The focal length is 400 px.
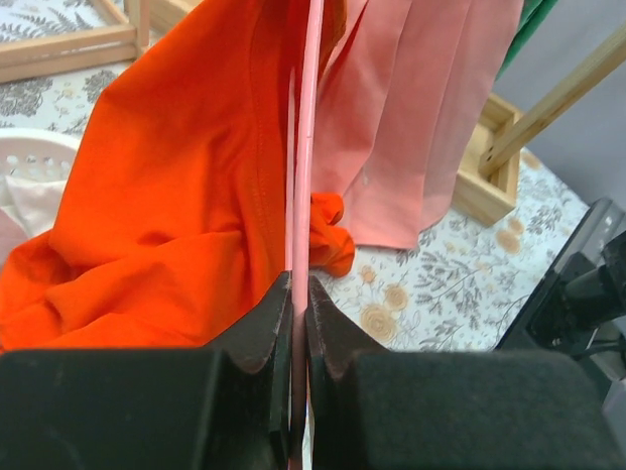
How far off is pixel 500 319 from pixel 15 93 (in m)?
0.59

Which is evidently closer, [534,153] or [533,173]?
[533,173]

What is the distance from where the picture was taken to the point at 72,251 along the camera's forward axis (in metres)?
0.23

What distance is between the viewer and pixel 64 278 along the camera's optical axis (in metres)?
0.25

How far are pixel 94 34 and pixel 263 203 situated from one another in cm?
33.3

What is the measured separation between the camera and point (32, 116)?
1.268ft

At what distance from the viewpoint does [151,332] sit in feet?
0.69

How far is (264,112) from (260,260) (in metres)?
0.09

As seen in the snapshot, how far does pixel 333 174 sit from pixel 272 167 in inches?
8.04

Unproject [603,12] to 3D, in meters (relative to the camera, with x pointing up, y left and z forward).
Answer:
(0.330, -0.431, 0.593)

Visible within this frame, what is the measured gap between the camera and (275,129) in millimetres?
234

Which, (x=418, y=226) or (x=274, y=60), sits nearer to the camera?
(x=274, y=60)

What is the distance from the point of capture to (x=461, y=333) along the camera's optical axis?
44.0 centimetres

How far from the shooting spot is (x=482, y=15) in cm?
32.5

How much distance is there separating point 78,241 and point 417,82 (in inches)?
12.43

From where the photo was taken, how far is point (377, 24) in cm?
36.8

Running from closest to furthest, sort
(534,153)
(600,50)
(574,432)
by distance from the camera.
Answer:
(574,432) < (600,50) < (534,153)

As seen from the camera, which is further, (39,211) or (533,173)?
(533,173)

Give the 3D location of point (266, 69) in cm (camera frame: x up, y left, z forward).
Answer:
(9.2, 2.6, 21.9)

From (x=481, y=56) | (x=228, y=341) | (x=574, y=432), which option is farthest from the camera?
(x=481, y=56)

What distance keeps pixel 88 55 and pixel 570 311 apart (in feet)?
2.15

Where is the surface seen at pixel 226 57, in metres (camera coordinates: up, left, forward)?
(0.100, 0.049, 0.221)

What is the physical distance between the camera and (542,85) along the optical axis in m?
0.69
